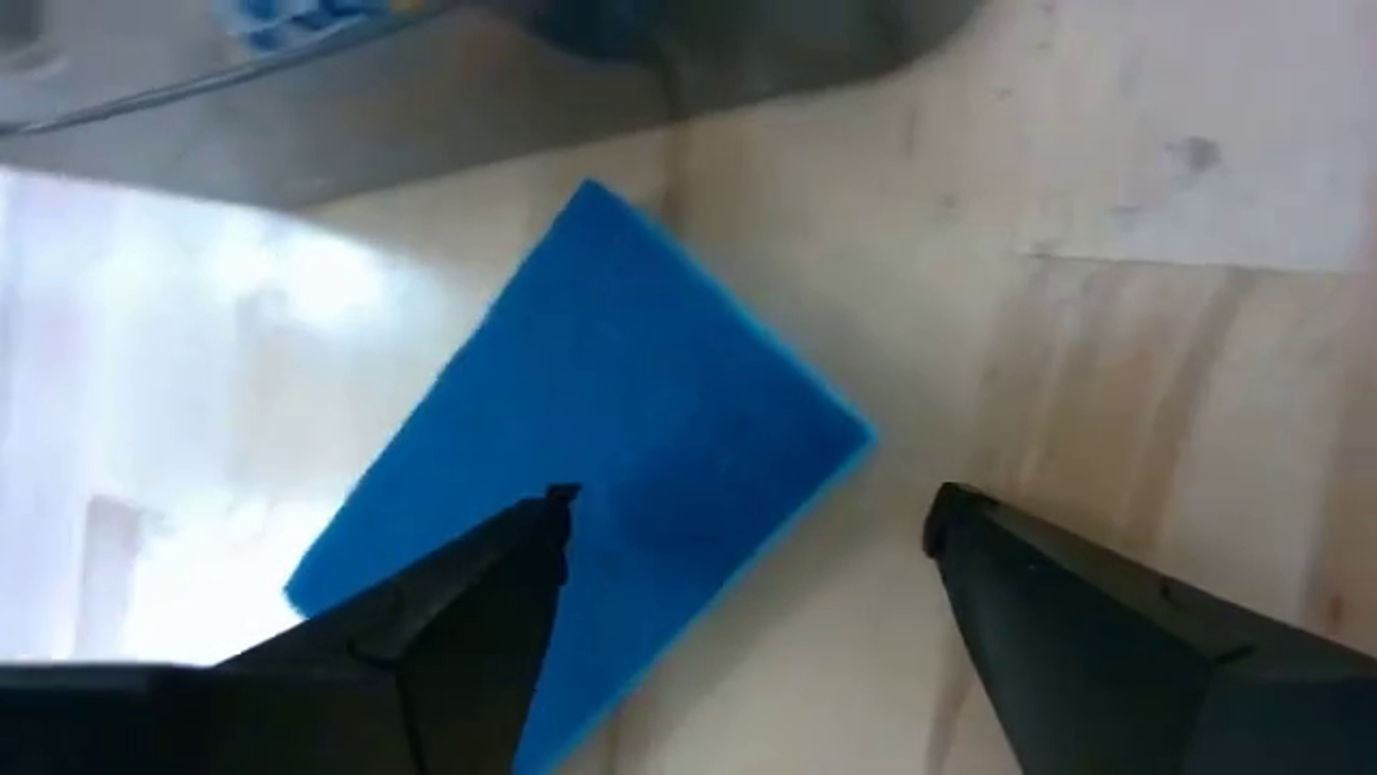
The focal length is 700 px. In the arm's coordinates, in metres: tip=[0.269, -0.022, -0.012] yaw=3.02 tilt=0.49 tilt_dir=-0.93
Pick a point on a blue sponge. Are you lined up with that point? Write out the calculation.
Blue sponge: pixel (625, 451)
Going straight down, the gripper lands at: (758, 517)
Gap right in the image: about -0.018 m
Gap up in the image: about 0.011 m
Image right, in the arm's axes = (cos(yaw), sin(yaw)) = (cos(3.02), sin(3.02)) = (-0.993, 0.121)
Image up, in the arm's axes = (-sin(yaw), cos(yaw)) = (-0.121, -0.993)
Move = gap right * image right + gap up * image up = -0.018 * (-0.993, 0.121) + 0.011 * (-0.121, -0.993) = (0.017, -0.013) m
Goal = tip + move = (0.269, -0.022) + (0.017, -0.013) = (0.286, -0.035) m
Distance to move = sqrt(0.017^2 + (-0.013)^2) = 0.021 m
Lined up (within 0.02 m)? 0.021 >= 0.02, so no
